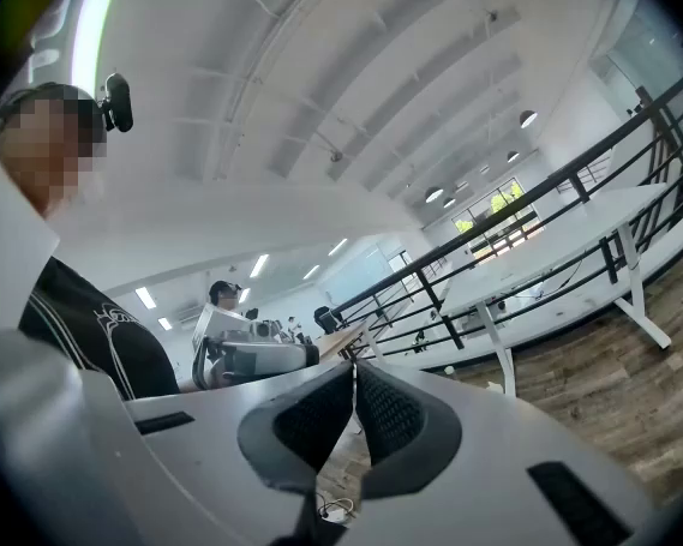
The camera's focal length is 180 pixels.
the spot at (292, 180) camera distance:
3589 millimetres
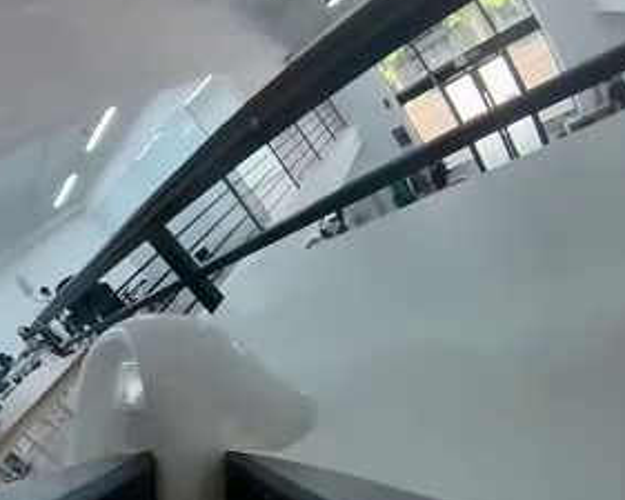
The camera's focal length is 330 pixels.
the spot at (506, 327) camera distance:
252 millimetres
